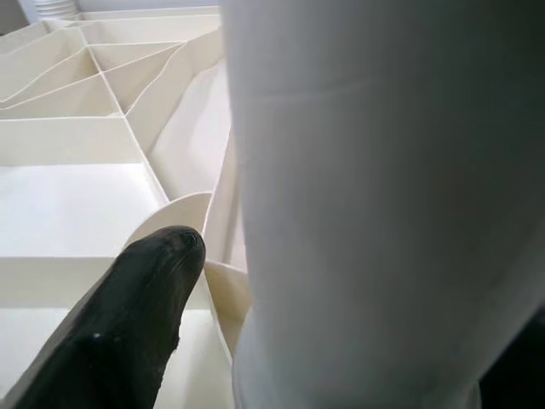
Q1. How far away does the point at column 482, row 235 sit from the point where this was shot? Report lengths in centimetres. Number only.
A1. 4.7

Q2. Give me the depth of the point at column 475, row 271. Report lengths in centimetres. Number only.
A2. 4.9

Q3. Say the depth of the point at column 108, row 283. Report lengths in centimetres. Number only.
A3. 7.6

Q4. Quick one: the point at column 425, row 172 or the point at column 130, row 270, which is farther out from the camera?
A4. point at column 130, row 270

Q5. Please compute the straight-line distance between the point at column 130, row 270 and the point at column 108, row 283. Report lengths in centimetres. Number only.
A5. 1.0

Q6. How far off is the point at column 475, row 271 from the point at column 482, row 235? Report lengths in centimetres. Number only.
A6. 0.6

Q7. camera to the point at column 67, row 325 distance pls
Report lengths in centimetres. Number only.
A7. 7.1

